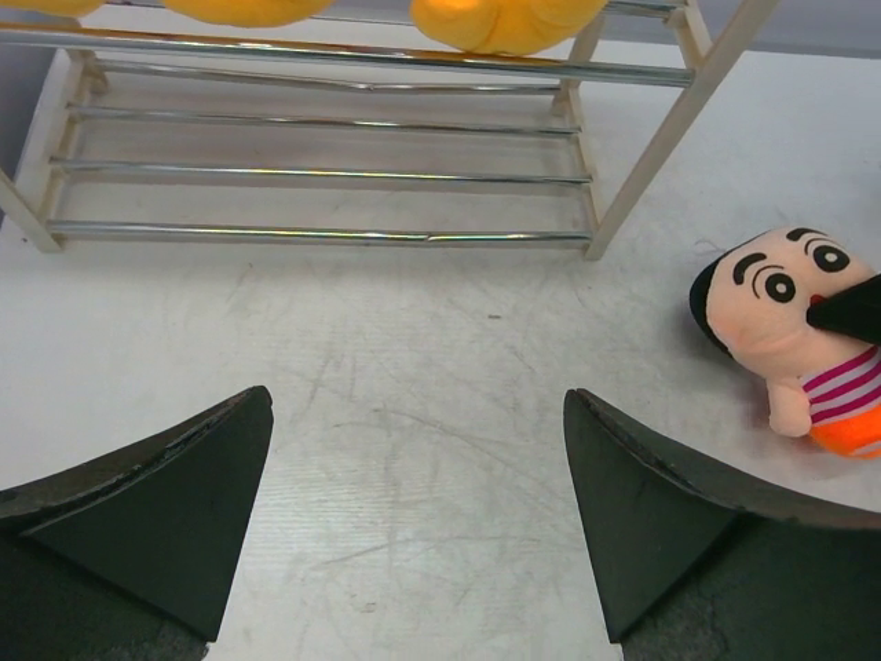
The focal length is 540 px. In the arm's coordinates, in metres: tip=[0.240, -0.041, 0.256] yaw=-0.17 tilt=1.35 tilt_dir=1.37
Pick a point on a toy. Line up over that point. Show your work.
Toy: at (788, 303)
Spot straight below the gripper: (387, 522)
Error right in the picture ≈ 0.260 m
Error up in the picture ≈ 0.134 m
Picture right, in the arm's axes = (cos(yaw), sin(yaw)) = (cos(-0.17), sin(-0.17)) = (0.986, -0.169)
Picture up, in the arm's axes = (-sin(yaw), cos(yaw)) = (0.169, 0.986)
Move = error right * picture right + error up * picture up = 0.260 * (0.986, -0.169) + 0.134 * (0.169, 0.986) = (0.279, 0.088) m
Target = tip + move = (0.240, -0.041) + (0.279, 0.088) = (0.519, 0.047) m
Distance to move = sqrt(0.279^2 + 0.088^2) = 0.293 m
Lined up to begin with (within 0.02 m)? 0.293 >= 0.02, so no
